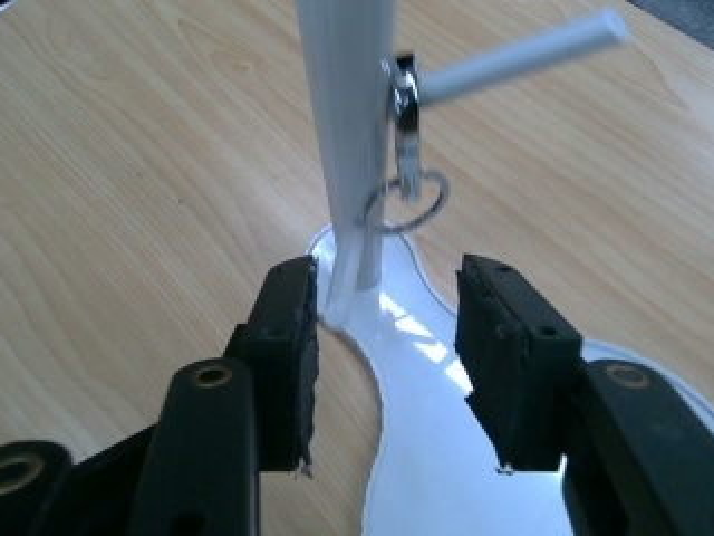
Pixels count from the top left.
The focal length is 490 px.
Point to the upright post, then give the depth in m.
[349, 135], 0.123m
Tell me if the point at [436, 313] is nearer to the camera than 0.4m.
Yes
